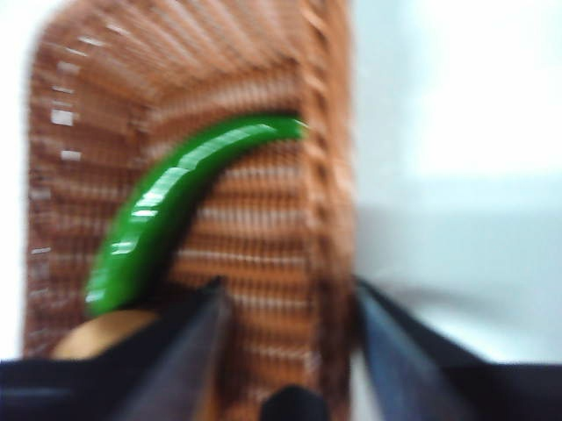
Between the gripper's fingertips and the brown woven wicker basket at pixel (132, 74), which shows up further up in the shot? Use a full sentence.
The brown woven wicker basket at pixel (132, 74) is further up in the shot.
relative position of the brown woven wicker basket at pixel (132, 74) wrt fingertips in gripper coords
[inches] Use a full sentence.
From the current fingertip position, the brown woven wicker basket is reached by moving 3.7 inches left, 2.4 inches up and 5.6 inches forward.
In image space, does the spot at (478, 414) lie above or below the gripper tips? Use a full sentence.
The spot at (478, 414) appears below the gripper tips in the image.
